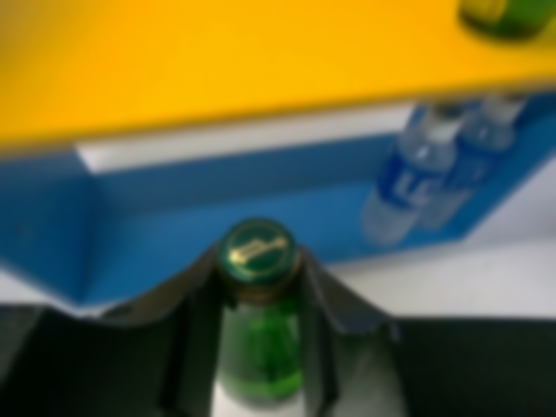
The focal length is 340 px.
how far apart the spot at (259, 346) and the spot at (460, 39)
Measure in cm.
They're about 24.3 cm apart.
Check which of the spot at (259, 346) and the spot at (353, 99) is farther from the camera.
The spot at (353, 99) is further.
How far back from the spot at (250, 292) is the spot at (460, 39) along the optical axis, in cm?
That's about 11.7 cm.
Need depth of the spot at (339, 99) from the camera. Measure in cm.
Maybe 20.5 cm.
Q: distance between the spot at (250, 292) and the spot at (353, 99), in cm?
Just about 14.1 cm.
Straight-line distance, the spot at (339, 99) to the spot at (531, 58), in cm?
It comes to 14.2 cm.
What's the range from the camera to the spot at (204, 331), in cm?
Around 9.9 cm.
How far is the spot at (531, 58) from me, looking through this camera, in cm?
22.9 cm from the camera.
